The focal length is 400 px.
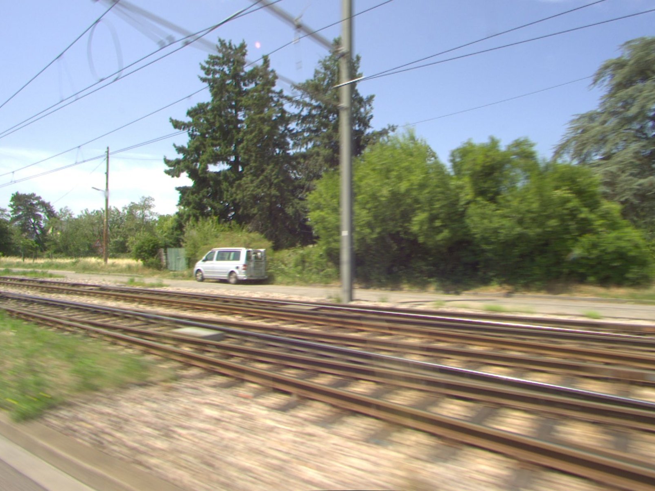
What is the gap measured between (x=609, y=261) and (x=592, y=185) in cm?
284

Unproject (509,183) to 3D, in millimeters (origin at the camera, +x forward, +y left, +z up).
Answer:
(15813, -7357, 2411)

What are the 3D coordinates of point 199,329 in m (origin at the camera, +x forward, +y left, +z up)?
(7.91, 2.45, -1.57)

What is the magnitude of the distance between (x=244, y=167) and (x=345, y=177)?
2677 cm

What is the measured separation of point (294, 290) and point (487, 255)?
8263mm

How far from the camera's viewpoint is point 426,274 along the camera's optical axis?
19061 mm

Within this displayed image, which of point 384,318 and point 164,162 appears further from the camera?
point 164,162

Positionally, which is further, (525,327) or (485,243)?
(485,243)

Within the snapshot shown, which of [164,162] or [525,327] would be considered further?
[164,162]

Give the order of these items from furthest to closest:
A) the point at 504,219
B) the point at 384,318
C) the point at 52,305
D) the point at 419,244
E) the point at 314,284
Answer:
the point at 314,284 > the point at 419,244 > the point at 504,219 > the point at 52,305 > the point at 384,318

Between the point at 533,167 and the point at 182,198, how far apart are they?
35.7 m

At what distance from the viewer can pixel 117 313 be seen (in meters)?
11.0

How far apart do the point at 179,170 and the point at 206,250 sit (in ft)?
50.4

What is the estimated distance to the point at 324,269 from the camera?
71.9 ft

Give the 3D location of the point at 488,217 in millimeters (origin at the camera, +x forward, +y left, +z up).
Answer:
(14967, -6121, 1009)

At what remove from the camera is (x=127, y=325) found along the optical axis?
9.46 metres

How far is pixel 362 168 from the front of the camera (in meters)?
18.1

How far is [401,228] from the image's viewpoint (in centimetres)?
1949

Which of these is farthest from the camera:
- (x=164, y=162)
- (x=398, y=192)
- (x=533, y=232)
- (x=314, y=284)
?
(x=164, y=162)

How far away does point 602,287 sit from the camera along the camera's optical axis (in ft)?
47.2

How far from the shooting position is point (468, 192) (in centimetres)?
1659

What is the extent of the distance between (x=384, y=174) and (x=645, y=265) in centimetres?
1062

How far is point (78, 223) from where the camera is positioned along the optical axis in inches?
3249
